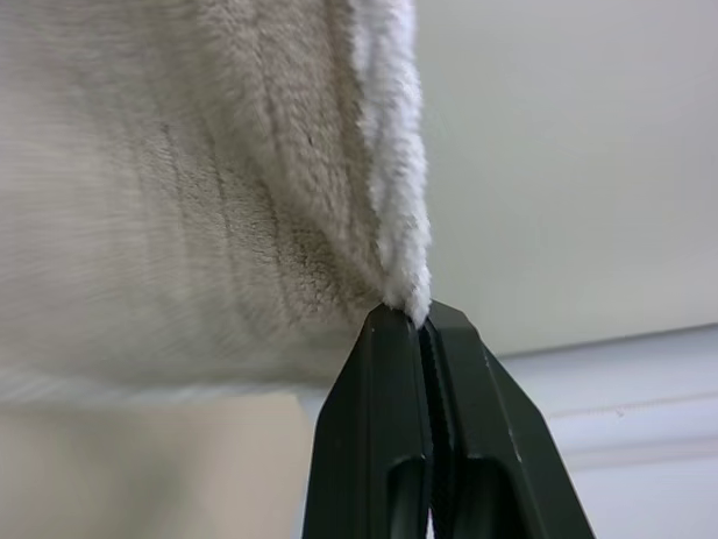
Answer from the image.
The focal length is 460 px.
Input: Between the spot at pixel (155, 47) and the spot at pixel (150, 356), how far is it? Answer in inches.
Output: Looks like 2.7 in.
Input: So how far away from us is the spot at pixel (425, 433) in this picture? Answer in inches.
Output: The spot at pixel (425, 433) sits about 2.5 in away.
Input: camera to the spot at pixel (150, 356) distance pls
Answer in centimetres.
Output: Somewhere near 10.8 cm.
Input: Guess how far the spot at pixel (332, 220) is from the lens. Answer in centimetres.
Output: 8.1 cm.
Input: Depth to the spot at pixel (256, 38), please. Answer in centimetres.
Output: Estimated at 7.0 cm.
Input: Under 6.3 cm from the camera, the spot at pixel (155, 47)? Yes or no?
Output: No
